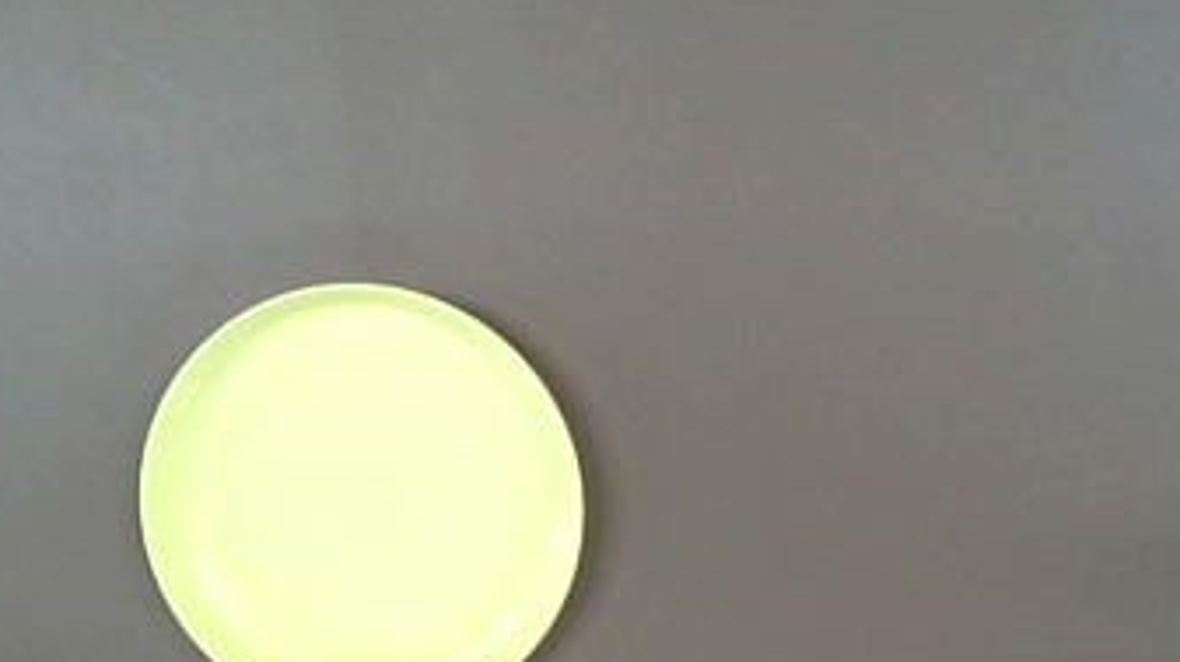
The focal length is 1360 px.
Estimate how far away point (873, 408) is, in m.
0.56
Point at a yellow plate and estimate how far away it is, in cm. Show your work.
Position in the image: (358, 488)
Edge pixels: (204, 345), (519, 659)
Span in the image = √((519 - 204)² + (659 - 345)²) = 445 px
True span ≈ 18.3 cm
Distance = focal length · true span / span in the image = 1360 · 18.3 / 445 = 55.9 cm
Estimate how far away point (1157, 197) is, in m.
0.54
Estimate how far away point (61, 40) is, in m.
0.55
